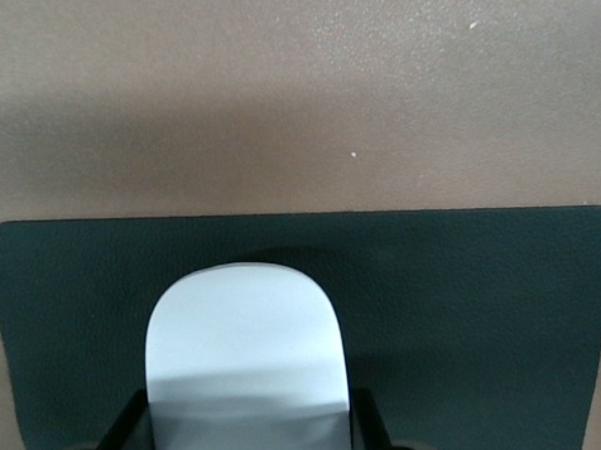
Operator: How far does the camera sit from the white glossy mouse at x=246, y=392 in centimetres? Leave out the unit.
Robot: 14.5
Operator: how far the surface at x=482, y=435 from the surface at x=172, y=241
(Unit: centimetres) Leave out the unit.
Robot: 13.8
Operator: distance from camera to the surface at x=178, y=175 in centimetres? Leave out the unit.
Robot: 15.5
